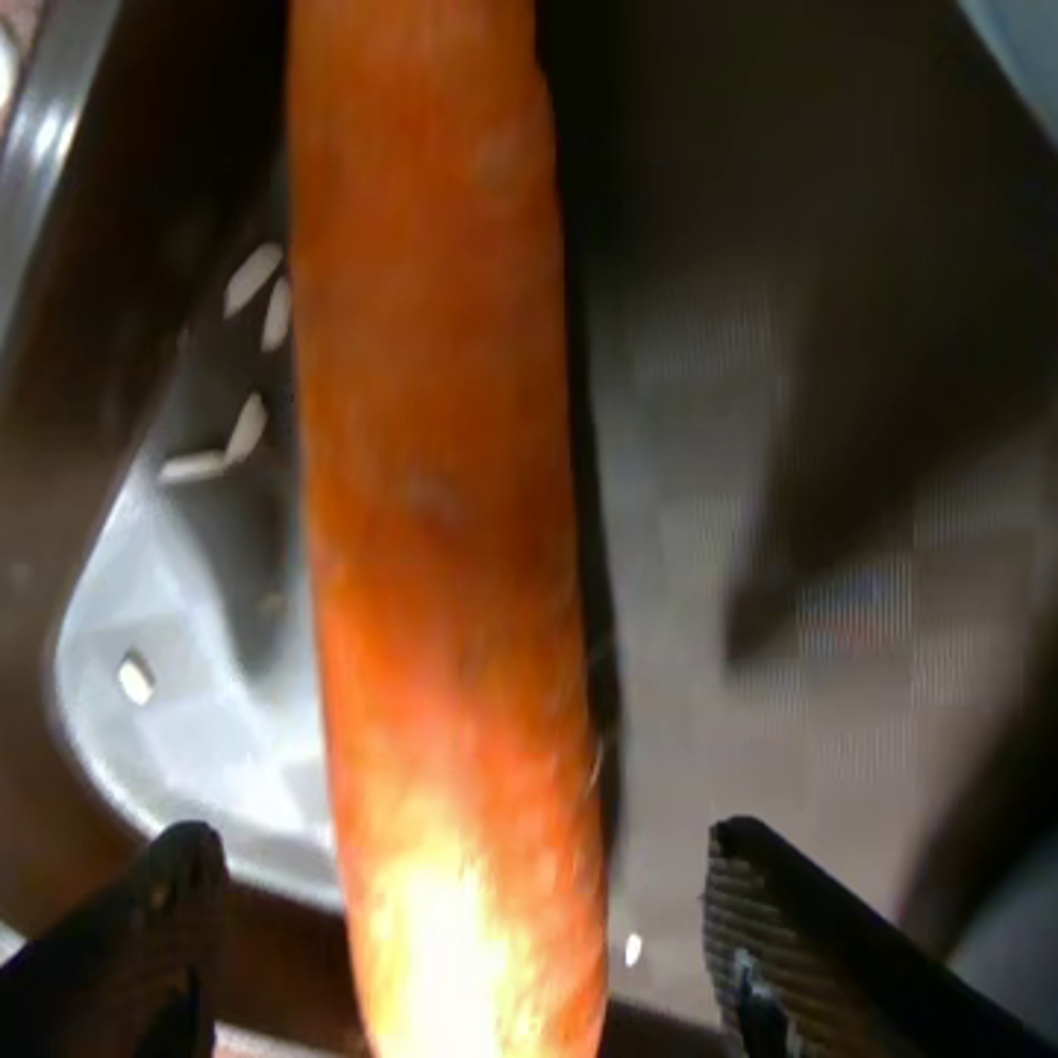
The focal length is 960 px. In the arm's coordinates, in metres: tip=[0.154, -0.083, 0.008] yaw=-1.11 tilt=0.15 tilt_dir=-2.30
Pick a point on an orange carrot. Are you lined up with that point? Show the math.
Orange carrot: pixel (421, 136)
Going straight down, the gripper lands at: (457, 867)
Error right in the image: about -0.002 m
Error up in the image: about 0.067 m
Image right, in the arm's axes = (cos(yaw), sin(yaw)) = (cos(-1.11), sin(-1.11)) = (0.445, -0.896)
Image up, in the arm's axes = (-sin(yaw), cos(yaw)) = (0.896, 0.445)
Move = error right * image right + error up * image up = -0.002 * (0.445, -0.896) + 0.067 * (0.896, 0.445) = (0.059, 0.032) m
New position = tip + move = (0.154, -0.083) + (0.059, 0.032) = (0.213, -0.051) m
Distance to move = sqrt(0.059^2 + 0.032^2) = 0.067 m
Lined up (within 0.02 m)? 0.067 >= 0.02, so no
